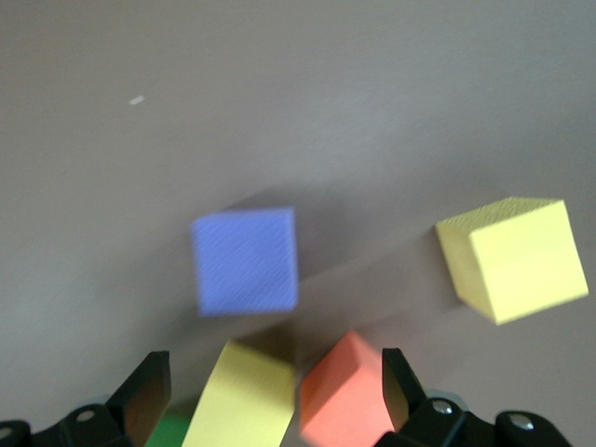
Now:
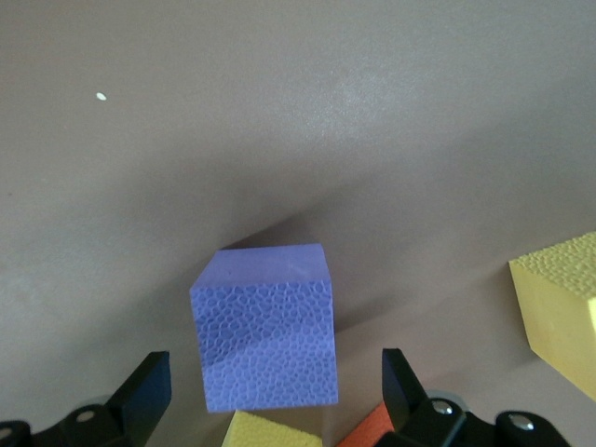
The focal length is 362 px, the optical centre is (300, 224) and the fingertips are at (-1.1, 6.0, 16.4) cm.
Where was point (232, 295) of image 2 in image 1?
[218, 228]
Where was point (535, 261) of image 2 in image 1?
[452, 220]
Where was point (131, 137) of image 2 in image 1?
[156, 129]
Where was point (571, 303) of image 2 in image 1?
[463, 239]
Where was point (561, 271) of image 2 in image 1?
[465, 222]
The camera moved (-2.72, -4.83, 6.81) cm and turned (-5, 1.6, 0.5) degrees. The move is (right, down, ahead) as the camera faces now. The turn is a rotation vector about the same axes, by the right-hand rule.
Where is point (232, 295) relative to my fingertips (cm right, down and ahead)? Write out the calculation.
Match in image 1: (218, 228)
Lens distortion: small
With the camera's turn undone = (218, 228) rotated by (5, -1.6, -0.5) degrees = (207, 197)
Parallax in y = 197 − 295 = -98 px
Pixels from centre = 197 − 224 = -27 px
Depth = (focal length × move down − pixels from centre × move ahead) / parallax = (362 × (-4.83) − (-27) × 6.81) / (-98) = (-1748.46 − (-183.87)) / (-98) = -1564.59 / (-98) = 16.0 cm
Right of the camera = (x − centre x) × depth / focal length = (232 − 300) × 16.0 / 362 = -3.0 cm
Down from the camera = (y − centre y) × depth / focal length = (295 − 224) × 16.0 / 362 = 3.1 cm
Offset = (right, down, depth) − fingertips = (-3.0, 3.1, 16.0) − (-1.1, 6.0, 16.4) = (-1.9, -2.9, -0.4) cm
Between the fingers? no
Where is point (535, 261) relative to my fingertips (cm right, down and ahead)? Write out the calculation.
Match in image 1: (452, 220)
Lens distortion: small
With the camera's turn undone = (452, 220) rotated by (5, -1.6, -0.5) degrees = (441, 187)
Parallax in x = 441 − 535 = -94 px
Pixels from centre = 441 − 300 = 141 px
Depth = (focal length × move right − pixels from centre × move ahead) / parallax = (362 × (-2.72) − 141 × 6.81) / (-94) = (-984.64 − 960.21) / (-94) = -1944.85 / (-94) = 20.7 cm
Right of the camera = (x − centre x) × depth / focal length = (535 − 300) × 20.7 / 362 = 13.4 cm
Down from the camera = (y − centre y) × depth / focal length = (261 − 224) × 20.7 / 362 = 2.1 cm
Offset = (right, down, depth) − fingertips = (13.4, 2.1, 20.7) − (-1.1, 6.0, 16.4) = (14.5, -3.9, 4.3) cm
Between the fingers? no
